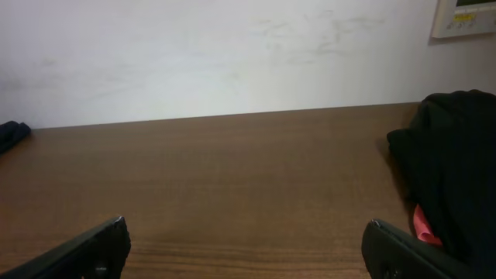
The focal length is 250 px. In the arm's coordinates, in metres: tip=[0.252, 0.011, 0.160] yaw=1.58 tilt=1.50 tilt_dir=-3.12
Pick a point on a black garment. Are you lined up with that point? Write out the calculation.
Black garment: at (443, 149)
Where the gripper would land if lowered vertically: below the image
Error right in the image ≈ 0.274 m
Error up in the image ≈ 0.247 m
Image right, in the arm's axes = (cos(yaw), sin(yaw)) = (cos(1.58), sin(1.58)) = (-0.009, 1.000)
Image up, in the arm's axes = (-sin(yaw), cos(yaw)) = (-1.000, -0.009)
Move = error right × image right + error up × image up = 0.274 × (-0.009, 1.000) + 0.247 × (-1.000, -0.009) = (-0.249, 0.272) m
New position = tip + move = (0.252, 0.011) + (-0.249, 0.272) = (0.003, 0.283) m
Distance to move = √((-0.249)² + 0.272²) = 0.369 m
Lined up (within 0.02 m)? 0.369 ≥ 0.02, so no
